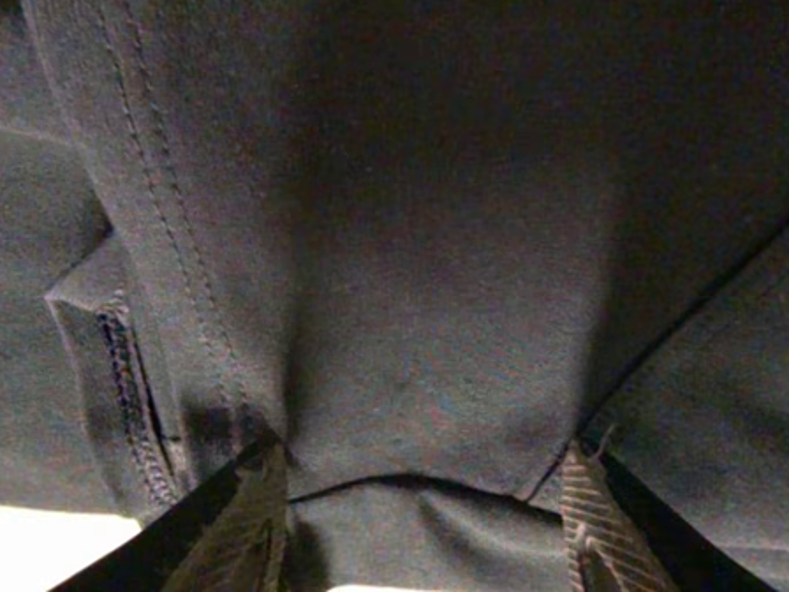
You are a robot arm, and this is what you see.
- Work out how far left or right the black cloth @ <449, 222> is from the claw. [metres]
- About 0.004 m to the right.
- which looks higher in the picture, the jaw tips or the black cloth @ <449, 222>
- In the picture, the black cloth @ <449, 222> appears higher than the jaw tips.
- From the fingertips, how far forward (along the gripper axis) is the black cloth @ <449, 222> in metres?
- 0.011 m.
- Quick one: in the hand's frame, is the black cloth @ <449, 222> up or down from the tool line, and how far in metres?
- 0.042 m up in the wrist view.
